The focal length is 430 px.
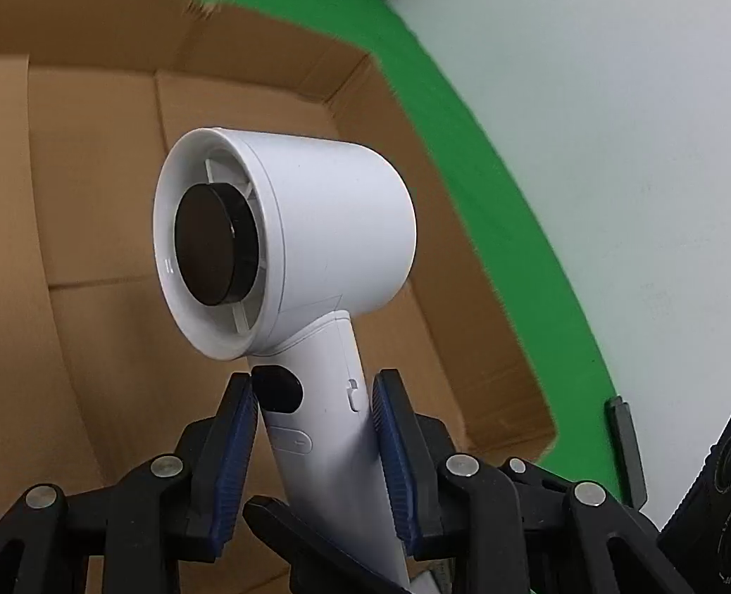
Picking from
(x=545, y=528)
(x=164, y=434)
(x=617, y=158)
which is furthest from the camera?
(x=617, y=158)

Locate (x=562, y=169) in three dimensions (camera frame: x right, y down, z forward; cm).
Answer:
(34.3, -21.0, 66.8)

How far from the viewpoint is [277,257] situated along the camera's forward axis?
9.1cm

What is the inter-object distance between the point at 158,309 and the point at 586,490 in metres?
0.208

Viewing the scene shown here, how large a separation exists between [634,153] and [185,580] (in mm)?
759

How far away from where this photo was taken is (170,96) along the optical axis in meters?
0.268

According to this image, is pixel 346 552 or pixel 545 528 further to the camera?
pixel 346 552

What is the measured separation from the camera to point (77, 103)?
0.217 metres

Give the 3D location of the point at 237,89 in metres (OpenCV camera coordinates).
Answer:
(-0.102, -0.170, 0.315)

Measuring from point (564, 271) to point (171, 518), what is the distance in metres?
0.724

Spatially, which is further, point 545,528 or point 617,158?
point 617,158

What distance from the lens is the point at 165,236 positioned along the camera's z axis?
118 millimetres

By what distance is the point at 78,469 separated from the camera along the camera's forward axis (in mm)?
108

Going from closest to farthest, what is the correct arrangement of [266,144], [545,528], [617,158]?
1. [545,528]
2. [266,144]
3. [617,158]

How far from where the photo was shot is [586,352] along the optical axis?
1.999ft

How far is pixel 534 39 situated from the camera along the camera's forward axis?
64.2 cm

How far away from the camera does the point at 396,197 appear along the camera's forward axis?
0.387ft

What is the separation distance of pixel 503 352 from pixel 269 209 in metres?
0.250

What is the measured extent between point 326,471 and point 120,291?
6.06 inches

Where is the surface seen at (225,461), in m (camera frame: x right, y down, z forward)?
(-0.029, 0.035, 0.084)

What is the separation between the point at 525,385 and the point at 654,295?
0.470 m

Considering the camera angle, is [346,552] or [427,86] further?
[427,86]

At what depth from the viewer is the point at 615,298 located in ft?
2.092
